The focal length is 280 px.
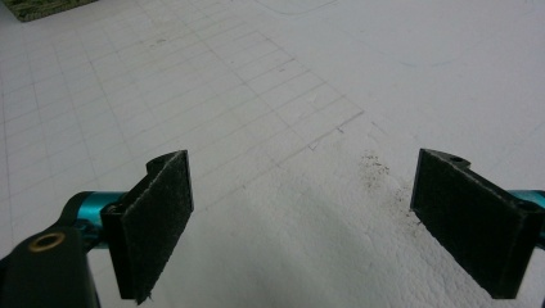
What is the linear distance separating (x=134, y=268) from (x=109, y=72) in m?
0.227

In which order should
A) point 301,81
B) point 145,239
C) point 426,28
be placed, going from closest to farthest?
point 145,239, point 301,81, point 426,28

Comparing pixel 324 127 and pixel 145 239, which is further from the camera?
pixel 324 127

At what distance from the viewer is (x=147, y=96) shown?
0.707 feet

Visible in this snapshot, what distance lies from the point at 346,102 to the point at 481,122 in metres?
0.084

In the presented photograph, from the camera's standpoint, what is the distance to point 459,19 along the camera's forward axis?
0.810 feet

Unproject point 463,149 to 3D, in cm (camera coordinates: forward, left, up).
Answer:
(16.4, -11.3, 0.2)

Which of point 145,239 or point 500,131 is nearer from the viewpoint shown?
point 145,239

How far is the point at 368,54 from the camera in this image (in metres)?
0.226

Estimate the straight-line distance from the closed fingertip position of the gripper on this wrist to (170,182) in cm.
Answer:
4.9

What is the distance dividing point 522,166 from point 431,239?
7.4cm

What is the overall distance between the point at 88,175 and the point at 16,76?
0.519 ft

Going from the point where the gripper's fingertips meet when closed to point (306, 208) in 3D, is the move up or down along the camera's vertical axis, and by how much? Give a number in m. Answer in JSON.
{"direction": "down", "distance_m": 0.023}

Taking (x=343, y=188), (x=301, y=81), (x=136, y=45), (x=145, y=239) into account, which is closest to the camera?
(x=145, y=239)

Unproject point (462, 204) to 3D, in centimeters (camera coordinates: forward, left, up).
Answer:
(7.6, -5.2, -1.4)

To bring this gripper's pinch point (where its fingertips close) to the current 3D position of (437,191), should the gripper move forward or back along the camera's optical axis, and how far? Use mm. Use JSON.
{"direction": "back", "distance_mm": 28}

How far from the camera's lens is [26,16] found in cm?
30.5

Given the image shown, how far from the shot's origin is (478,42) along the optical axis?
0.225m

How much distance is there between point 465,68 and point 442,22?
67mm

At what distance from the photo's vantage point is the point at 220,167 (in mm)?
169

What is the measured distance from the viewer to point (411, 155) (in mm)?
164

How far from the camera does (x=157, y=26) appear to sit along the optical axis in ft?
0.924

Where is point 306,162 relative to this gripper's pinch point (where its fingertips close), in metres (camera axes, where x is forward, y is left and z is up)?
(0.055, -0.012, 0.001)

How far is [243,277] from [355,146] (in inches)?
3.87

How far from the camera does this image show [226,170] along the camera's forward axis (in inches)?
6.62

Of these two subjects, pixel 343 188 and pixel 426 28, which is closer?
pixel 343 188

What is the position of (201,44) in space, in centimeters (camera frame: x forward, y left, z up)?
(25.4, 6.5, 10.0)
